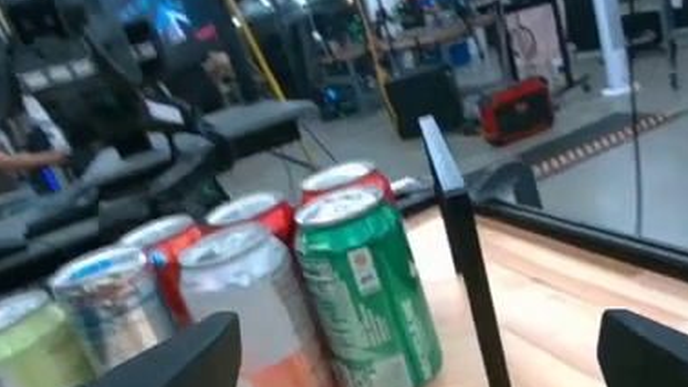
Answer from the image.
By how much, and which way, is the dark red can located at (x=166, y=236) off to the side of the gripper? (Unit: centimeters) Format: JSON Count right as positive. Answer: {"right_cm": -14.5}
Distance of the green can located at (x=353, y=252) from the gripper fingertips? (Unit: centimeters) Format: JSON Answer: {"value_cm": 20.9}
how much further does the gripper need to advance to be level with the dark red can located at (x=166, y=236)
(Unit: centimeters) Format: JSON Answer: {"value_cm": 26.6}
